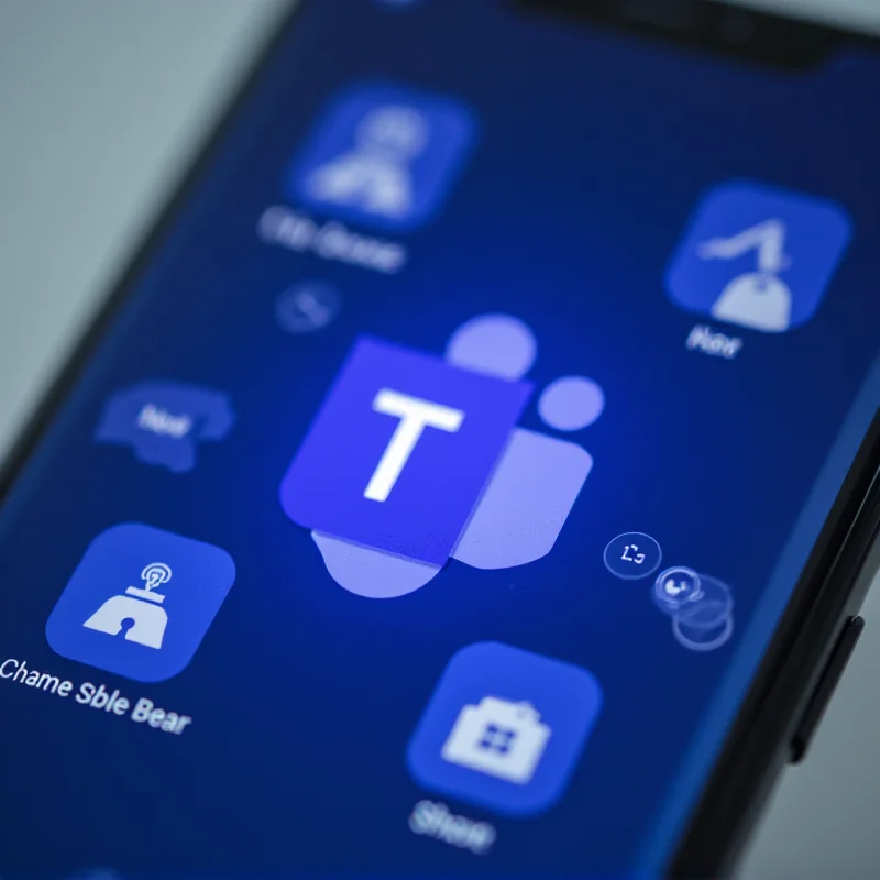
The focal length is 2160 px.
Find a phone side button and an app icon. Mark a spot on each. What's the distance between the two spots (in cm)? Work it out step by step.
Phone side button: pixel (825, 690), depth ~ 17.8 cm
App icon: pixel (439, 460), depth ~ 19.0 cm
Difference across the image ~ 3.7 cm
Depth difference = 19.0 - 17.8 = 1.2 cm
Straight-line distance = sqrt(difference across the image**2 + depth difference**2) = sqrt(3.7**2 + 1.2**2) = 3.9 cm
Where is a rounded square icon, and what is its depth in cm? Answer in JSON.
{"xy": [504, 729], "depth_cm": 17.7}
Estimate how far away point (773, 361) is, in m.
0.189
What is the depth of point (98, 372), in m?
0.202
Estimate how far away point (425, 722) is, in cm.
17.9
